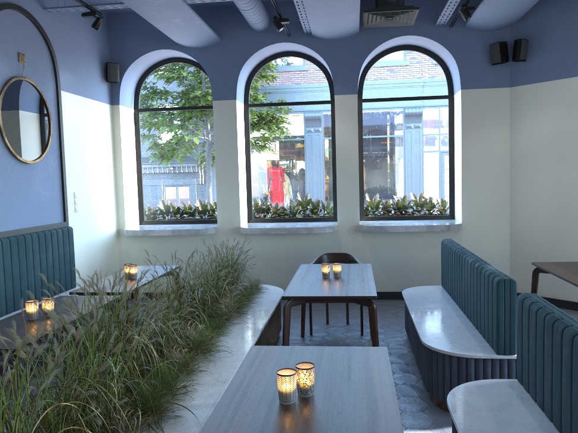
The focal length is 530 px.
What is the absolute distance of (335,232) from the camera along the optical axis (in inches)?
274

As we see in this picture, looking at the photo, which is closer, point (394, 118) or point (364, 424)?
point (364, 424)

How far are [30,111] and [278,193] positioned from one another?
336 centimetres

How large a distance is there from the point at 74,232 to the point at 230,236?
196 cm

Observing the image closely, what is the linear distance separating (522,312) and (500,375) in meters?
0.77

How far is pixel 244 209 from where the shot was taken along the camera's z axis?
24.3ft

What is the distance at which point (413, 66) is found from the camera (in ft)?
23.5

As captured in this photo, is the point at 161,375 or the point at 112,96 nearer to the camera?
the point at 161,375

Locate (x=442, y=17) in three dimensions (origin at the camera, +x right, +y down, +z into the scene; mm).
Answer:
(1927, -2494, 6598)

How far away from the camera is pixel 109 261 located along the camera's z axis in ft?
23.1

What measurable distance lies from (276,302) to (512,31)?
177 inches

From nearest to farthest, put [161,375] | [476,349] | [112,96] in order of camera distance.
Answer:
1. [161,375]
2. [476,349]
3. [112,96]

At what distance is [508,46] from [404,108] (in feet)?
4.86

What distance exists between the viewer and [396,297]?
6.91 m

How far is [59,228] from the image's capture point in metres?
5.82

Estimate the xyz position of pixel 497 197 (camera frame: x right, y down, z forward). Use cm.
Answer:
(265, -24, 668)

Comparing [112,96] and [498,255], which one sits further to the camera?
[112,96]

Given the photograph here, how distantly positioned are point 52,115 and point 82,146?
671 millimetres

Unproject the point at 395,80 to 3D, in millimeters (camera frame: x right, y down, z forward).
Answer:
(1459, -1857, 7205)

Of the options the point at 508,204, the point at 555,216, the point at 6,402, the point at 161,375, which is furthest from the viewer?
the point at 508,204

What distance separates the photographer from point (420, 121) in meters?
7.20

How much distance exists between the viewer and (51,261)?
5.56 metres

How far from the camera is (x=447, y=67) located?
709 cm
